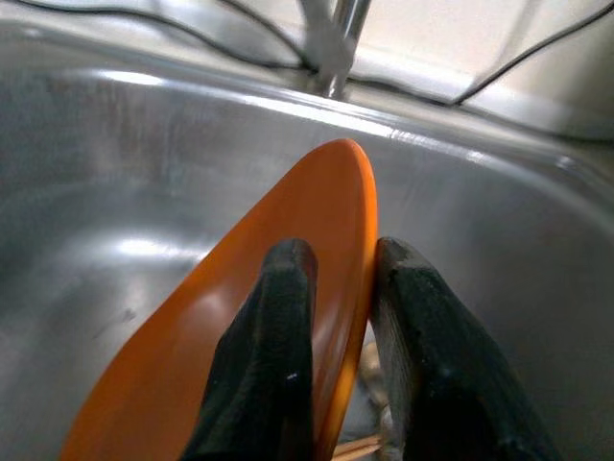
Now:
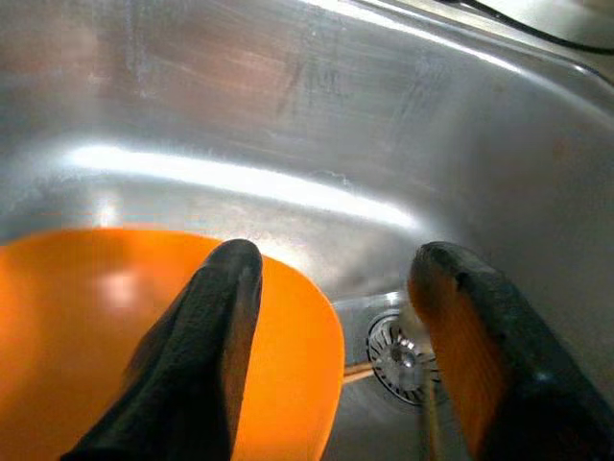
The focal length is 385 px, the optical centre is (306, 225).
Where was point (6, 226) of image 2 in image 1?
[50, 311]
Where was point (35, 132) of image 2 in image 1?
[82, 227]
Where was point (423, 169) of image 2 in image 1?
[427, 251]
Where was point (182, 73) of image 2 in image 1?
[208, 175]
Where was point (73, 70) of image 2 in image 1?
[118, 176]
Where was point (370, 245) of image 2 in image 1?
hidden
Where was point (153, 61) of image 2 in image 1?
[184, 166]
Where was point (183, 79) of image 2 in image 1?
[209, 179]
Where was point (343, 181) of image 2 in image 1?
hidden
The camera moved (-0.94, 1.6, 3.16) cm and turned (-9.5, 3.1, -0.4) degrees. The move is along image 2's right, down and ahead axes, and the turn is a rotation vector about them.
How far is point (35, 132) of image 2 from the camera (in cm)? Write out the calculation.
Match in image 1: (82, 227)
Lens distortion: small
With the camera's turn undone = (82, 227) rotated by (9.5, -3.1, 0.4) degrees = (50, 160)
Shift in y = 160 - 132 = 28 px
Pixels from centre = 160 - 225 = -65 px
Depth = (focal length * move down - pixels from centre * move ahead) / shift = (385 * 1.6 - (-65) * 3.16) / 28 = (616 - (-205.4)) / 28 = 821.4 / 28 = 29.3 cm
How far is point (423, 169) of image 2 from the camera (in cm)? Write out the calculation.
Match in image 1: (427, 251)
Lens distortion: small
With the camera's turn undone = (427, 251) rotated by (9.5, -3.1, 0.4) degrees = (405, 188)
Shift in y = 188 - 169 = 19 px
Pixels from centre = 188 - 225 = -37 px
Depth = (focal length * move down - pixels from centre * move ahead) / shift = (385 * 1.6 - (-37) * 3.16) / 19 = (616 - (-116.92)) / 19 = 732.92 / 19 = 38.6 cm
